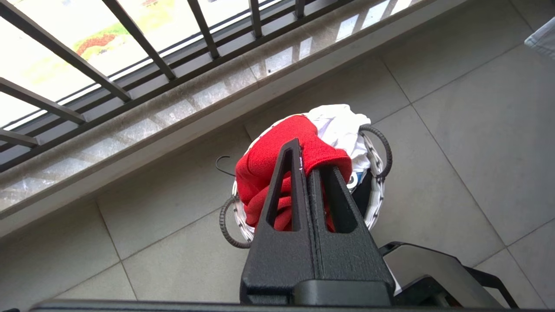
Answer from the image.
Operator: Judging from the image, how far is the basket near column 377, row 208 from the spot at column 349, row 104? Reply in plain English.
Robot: The Euclidean distance from the basket near column 377, row 208 to the spot at column 349, row 104 measures 50.8 cm.
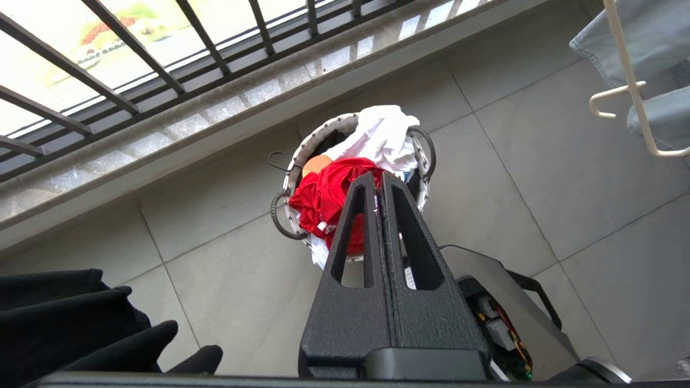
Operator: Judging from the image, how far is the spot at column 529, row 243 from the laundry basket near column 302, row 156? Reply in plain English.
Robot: The Euclidean distance from the spot at column 529, row 243 to the laundry basket near column 302, row 156 measures 86.8 cm.
